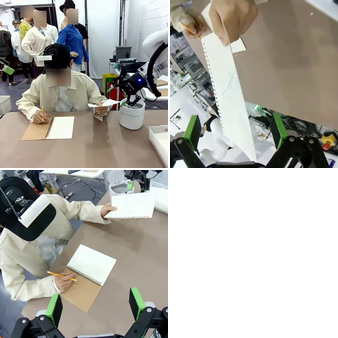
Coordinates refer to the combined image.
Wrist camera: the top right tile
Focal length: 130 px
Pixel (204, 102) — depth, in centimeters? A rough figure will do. 246 centimeters
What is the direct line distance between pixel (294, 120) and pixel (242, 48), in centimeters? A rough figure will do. 59 centimeters
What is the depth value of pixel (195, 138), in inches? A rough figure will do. 4 inches
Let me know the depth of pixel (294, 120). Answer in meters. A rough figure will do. 0.78 meters
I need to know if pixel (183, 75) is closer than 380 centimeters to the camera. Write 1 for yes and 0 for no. 1
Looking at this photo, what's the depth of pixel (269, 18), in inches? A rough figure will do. 11 inches
